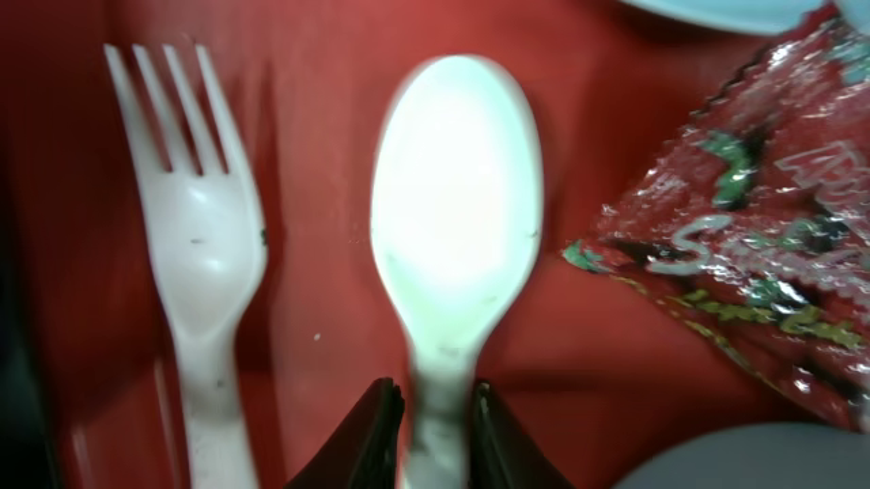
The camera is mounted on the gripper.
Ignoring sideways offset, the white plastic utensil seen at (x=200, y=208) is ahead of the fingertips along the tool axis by 14 mm.
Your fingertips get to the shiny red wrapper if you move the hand 57 mm to the right, 37 mm up and 4 mm forward.
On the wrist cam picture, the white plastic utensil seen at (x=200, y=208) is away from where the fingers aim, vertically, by 39 mm up.
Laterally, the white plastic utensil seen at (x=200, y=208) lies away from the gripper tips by 48 mm to the left.
